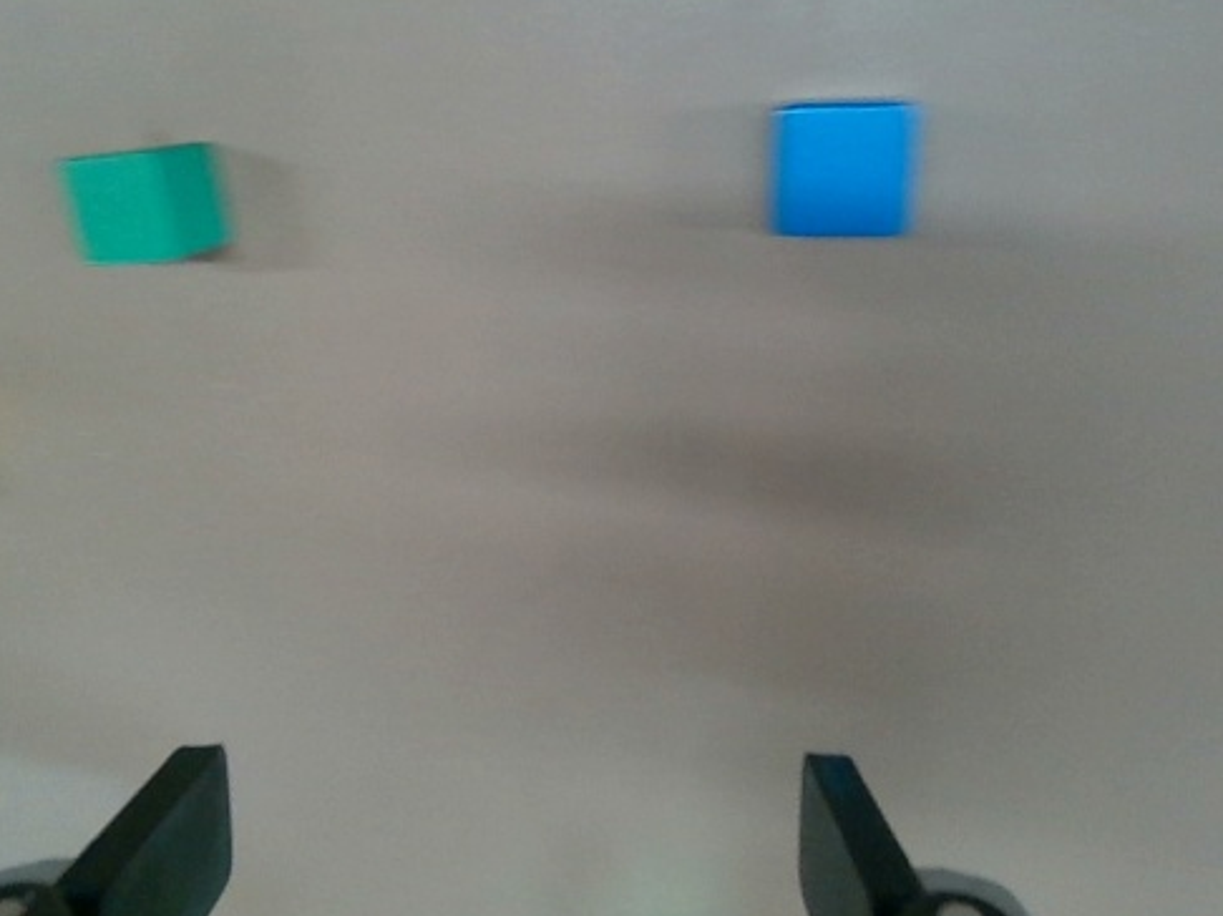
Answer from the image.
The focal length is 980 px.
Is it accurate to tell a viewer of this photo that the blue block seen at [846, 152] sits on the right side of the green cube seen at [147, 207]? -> yes
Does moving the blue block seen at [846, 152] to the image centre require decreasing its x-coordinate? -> yes
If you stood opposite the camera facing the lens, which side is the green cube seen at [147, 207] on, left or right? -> right
